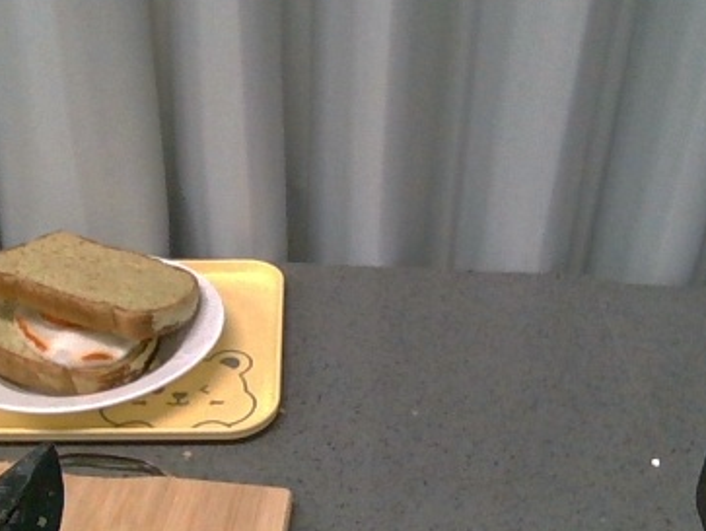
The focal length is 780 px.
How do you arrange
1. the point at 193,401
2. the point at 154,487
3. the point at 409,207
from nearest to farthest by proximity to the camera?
the point at 154,487 < the point at 193,401 < the point at 409,207

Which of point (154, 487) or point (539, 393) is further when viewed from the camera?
point (539, 393)

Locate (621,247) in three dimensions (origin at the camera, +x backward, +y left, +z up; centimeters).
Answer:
(-74.5, -25.1, 1.6)

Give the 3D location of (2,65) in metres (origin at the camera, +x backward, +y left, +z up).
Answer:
(-0.642, 0.297, 0.170)

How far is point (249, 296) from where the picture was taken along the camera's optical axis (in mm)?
660

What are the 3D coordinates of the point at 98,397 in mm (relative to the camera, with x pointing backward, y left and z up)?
(-481, 162, -84)

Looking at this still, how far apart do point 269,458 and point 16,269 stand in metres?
0.22

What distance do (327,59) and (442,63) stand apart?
0.322ft

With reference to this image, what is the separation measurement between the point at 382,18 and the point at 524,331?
275mm

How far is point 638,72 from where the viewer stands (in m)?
0.68

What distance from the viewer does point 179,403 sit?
0.53 m

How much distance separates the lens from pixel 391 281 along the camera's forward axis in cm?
70.1

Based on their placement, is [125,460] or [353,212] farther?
[353,212]

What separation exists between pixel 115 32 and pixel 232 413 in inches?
12.88

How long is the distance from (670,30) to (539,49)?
10.8 cm

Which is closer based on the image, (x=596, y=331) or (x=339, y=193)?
(x=596, y=331)

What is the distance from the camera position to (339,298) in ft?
2.21

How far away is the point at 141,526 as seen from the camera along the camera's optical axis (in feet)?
1.36

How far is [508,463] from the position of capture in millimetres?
490

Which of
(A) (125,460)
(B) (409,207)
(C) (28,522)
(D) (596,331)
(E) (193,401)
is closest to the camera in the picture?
(C) (28,522)

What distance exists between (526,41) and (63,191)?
0.42m

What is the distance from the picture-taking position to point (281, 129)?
2.260 ft

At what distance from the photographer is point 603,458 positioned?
499mm
